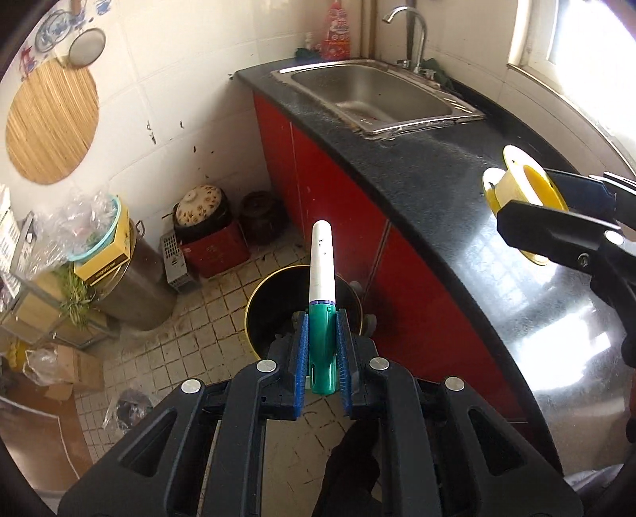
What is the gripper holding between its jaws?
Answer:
It is holding a green and white marker-like tube.
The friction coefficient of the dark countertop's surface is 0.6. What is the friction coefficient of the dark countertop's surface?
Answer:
The friction coefficient of the countertop's surface is 0.6.
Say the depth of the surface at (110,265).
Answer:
about 64.4 cm
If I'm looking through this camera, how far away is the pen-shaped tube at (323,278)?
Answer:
about 13.2 cm
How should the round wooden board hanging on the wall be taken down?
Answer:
Hold it firmly by its edges and lift it gently off its hanging point so it doesn't fall.
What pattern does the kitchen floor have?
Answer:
The floor has a grid of small, pale square tiles.
